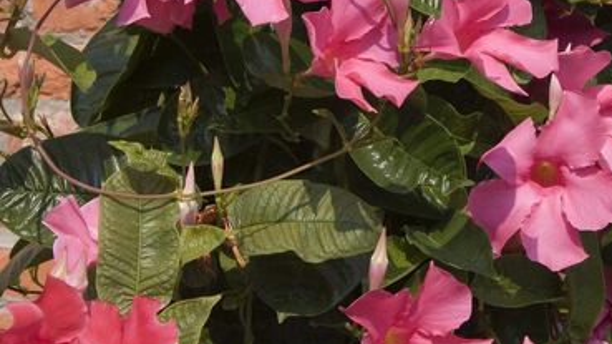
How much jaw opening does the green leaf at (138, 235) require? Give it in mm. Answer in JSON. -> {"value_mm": 45}
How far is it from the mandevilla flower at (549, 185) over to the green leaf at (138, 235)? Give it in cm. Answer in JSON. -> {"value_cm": 24.3}
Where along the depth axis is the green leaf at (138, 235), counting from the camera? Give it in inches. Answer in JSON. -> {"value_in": 52.2}
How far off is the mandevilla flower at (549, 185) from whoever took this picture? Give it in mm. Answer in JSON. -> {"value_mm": 1368}
